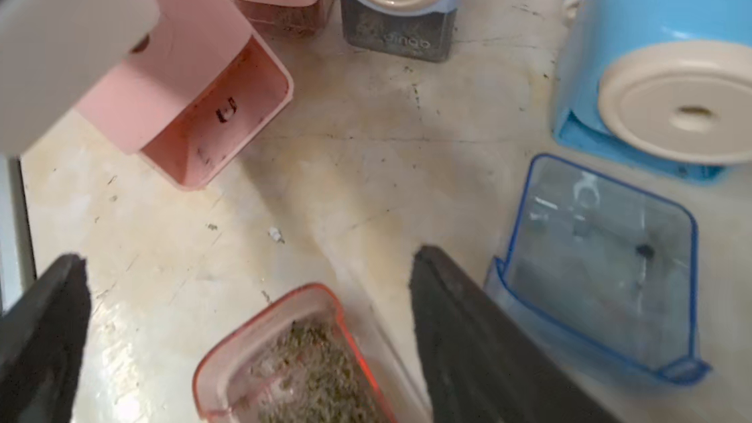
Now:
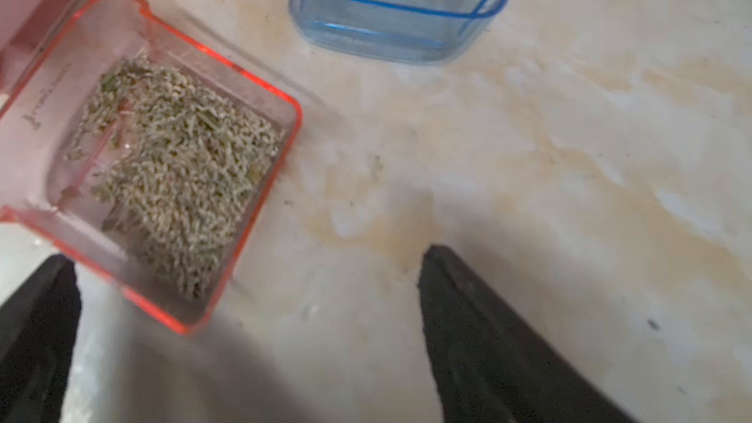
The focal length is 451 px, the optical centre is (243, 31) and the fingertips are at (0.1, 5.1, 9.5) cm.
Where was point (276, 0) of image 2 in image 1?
[473, 266]
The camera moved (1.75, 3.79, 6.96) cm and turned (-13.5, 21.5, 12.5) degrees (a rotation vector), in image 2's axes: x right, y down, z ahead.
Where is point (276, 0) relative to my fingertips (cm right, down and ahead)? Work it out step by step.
Same point in image 1: (473, 266)
Lens distortion: small, but non-square pixels can throw off triangulation
Estimated depth ≈ 15.4 cm
Right of the camera = (x − centre x) × depth / focal length = (276 − 243) × 15.4 / 451 = 1.1 cm
Down from the camera = (y − centre y) × depth / focal length = (0 − 31) × 15.4 / 451 = -1.1 cm
From the fingertips = (right, down, depth) − fingertips = (1.1, -1.1, 15.4) − (0.1, 5.1, 9.5) = (1.0, -6.2, 5.9) cm
Would closing now pinch that exact spot? no
